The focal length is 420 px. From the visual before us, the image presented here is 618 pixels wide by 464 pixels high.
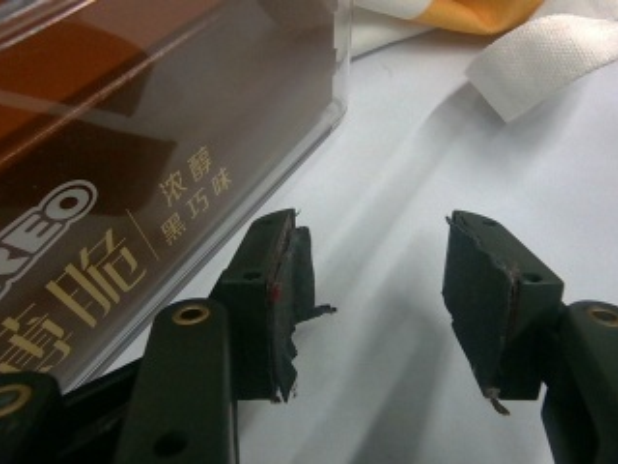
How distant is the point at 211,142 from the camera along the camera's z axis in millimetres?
103

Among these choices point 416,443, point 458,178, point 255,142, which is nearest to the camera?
point 416,443

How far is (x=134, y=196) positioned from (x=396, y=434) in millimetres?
81

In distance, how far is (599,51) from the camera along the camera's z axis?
11.2cm

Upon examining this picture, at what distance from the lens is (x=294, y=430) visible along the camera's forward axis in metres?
0.100

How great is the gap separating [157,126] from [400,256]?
75mm

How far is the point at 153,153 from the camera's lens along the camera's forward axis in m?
0.089

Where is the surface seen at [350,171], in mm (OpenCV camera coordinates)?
(14, -21, 143)

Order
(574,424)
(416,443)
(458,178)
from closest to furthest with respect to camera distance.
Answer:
(574,424) → (416,443) → (458,178)

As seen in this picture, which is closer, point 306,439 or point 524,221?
point 306,439

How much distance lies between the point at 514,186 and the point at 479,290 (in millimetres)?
76

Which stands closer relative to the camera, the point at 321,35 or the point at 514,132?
the point at 321,35

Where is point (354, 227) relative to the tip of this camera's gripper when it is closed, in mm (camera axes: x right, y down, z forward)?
(-2, -4, 20)

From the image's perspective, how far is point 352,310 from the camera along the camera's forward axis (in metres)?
0.116

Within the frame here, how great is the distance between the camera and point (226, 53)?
0.308ft

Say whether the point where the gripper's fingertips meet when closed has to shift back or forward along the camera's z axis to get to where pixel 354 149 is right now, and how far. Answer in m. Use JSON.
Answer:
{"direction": "forward", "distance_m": 0.038}

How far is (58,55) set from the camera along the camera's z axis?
6.6cm

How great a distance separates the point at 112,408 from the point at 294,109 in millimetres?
93

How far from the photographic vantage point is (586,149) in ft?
0.477

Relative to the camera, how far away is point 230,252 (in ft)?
0.411

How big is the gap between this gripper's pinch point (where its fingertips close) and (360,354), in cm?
3.0

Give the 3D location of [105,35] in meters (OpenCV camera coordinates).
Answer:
(-0.033, -0.032, 0.070)

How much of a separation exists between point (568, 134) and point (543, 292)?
0.113m

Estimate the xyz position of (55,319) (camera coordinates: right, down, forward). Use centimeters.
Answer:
(-5.1, 1.8, 8.7)

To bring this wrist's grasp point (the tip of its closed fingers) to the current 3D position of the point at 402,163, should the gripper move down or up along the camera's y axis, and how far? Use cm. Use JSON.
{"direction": "up", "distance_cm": 2.6}

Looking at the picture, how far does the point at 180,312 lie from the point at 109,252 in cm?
3.3

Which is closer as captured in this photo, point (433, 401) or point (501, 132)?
point (433, 401)
